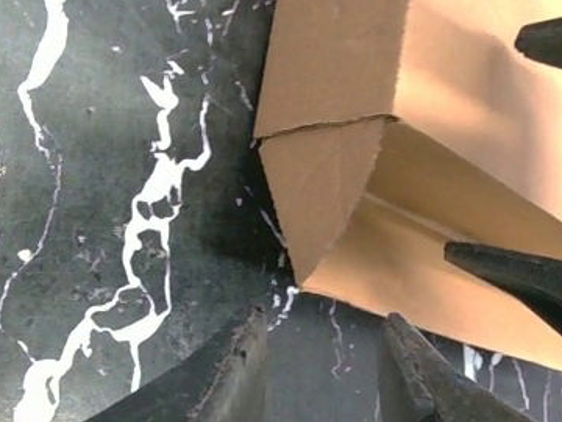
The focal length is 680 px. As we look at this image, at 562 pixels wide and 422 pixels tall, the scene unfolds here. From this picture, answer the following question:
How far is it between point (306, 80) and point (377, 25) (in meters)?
0.030

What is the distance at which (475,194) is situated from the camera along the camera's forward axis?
0.243m

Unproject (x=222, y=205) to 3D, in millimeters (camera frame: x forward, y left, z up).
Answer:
(229, 19, 2)

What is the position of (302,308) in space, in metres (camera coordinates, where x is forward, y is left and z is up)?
(0.252, -0.008, -0.037)

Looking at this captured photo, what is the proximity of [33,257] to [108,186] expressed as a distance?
0.030m

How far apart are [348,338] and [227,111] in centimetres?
10.3

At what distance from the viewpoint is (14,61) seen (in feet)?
0.602

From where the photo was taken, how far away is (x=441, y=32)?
0.686 ft

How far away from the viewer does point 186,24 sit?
22.2cm

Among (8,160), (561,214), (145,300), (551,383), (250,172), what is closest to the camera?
(8,160)

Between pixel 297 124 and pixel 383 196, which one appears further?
pixel 383 196

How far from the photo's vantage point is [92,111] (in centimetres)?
19.8

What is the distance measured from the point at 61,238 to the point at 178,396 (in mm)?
106

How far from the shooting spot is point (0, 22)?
0.182 m

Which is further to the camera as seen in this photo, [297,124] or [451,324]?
[451,324]

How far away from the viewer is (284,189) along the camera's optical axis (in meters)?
0.218

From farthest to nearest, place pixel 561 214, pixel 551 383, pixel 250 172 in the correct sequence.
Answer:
pixel 551 383, pixel 561 214, pixel 250 172

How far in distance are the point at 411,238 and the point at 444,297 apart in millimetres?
29

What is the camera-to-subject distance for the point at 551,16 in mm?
267

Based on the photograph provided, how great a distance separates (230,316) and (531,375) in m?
0.226

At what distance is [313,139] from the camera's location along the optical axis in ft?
0.694

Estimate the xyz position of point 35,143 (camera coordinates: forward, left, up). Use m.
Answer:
(0.186, 0.065, 0.018)

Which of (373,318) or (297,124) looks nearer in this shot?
(297,124)
